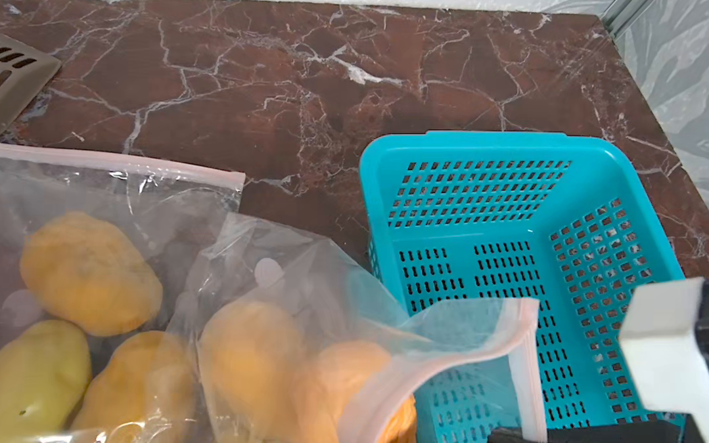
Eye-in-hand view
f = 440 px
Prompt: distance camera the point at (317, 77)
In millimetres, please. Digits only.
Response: 480

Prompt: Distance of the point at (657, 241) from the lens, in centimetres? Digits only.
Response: 37

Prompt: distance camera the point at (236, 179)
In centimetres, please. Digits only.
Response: 36

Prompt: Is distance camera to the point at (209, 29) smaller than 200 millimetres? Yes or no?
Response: no

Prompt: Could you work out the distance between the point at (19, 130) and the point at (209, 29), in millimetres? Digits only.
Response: 197

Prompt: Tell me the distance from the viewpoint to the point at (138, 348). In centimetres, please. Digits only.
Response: 28

